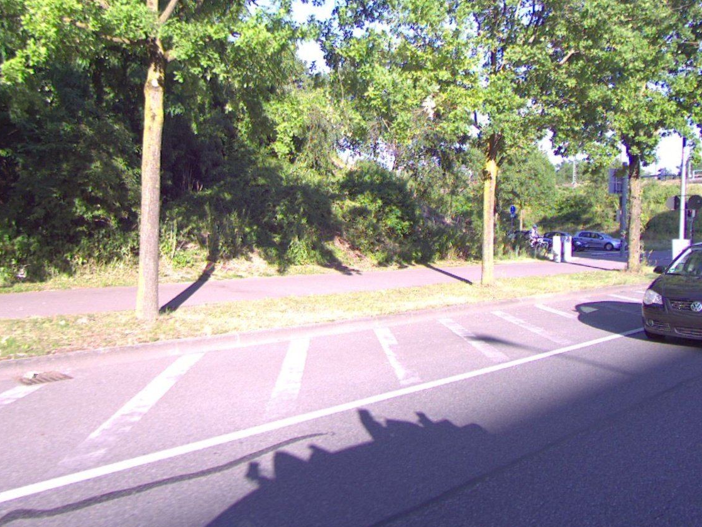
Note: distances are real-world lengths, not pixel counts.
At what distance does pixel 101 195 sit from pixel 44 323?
6164mm

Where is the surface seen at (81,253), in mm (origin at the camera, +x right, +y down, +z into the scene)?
(-6262, -206, 13812)

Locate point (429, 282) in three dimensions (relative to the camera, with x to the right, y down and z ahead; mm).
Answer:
(1959, 445, 16533)

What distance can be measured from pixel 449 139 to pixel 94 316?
2516 cm

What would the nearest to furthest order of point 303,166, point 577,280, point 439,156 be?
point 577,280, point 303,166, point 439,156

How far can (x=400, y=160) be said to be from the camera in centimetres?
3374

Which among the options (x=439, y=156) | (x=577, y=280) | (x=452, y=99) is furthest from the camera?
(x=439, y=156)

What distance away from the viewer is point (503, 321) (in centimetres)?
1105

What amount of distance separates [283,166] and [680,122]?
1325 cm

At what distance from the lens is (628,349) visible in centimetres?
876

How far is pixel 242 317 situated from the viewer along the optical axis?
9.92 m

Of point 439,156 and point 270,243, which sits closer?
point 270,243

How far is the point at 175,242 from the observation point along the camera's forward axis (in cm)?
1739

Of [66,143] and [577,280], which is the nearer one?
[66,143]

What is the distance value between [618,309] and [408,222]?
40.3ft

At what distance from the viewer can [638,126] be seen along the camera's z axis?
23.6 meters

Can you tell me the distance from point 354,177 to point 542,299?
40.0ft

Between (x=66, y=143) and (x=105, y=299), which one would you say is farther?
(x=66, y=143)

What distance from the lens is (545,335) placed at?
384 inches

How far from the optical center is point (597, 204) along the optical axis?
254 ft

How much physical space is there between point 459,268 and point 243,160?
8.82 m

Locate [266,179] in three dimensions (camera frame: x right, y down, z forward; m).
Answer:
(-3.05, -2.92, 22.27)

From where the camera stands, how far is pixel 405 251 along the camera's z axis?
23.2m
